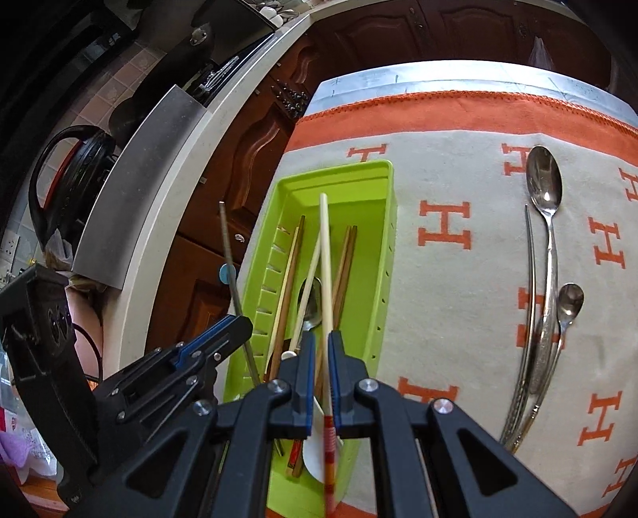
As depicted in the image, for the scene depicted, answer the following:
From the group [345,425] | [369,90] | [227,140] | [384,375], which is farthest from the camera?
[227,140]

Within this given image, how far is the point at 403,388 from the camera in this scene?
0.528 feet

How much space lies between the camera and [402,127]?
0.23 m

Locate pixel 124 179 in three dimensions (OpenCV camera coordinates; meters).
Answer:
(-0.286, -0.138, 0.250)

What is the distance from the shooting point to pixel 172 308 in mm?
317

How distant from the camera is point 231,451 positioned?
0.05 meters

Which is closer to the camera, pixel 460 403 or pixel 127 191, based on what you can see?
pixel 460 403

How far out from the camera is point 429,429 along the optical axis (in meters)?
0.06

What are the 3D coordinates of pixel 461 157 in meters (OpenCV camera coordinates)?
(0.139, -0.115, 0.190)

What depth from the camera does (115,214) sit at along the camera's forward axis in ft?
0.81

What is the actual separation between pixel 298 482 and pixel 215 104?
0.56 metres

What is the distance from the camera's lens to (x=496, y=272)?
0.496 feet

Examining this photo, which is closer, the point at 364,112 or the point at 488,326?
the point at 488,326

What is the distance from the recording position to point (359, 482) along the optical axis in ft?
0.48

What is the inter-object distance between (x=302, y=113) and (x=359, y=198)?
44.0 centimetres

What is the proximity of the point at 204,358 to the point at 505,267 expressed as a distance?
21.6cm

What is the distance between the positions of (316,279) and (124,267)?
0.29 metres

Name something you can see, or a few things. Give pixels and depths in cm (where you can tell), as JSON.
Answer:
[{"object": "ivory chopstick", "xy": [325, 258]}, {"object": "cloth", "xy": [459, 279], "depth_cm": 16.5}]
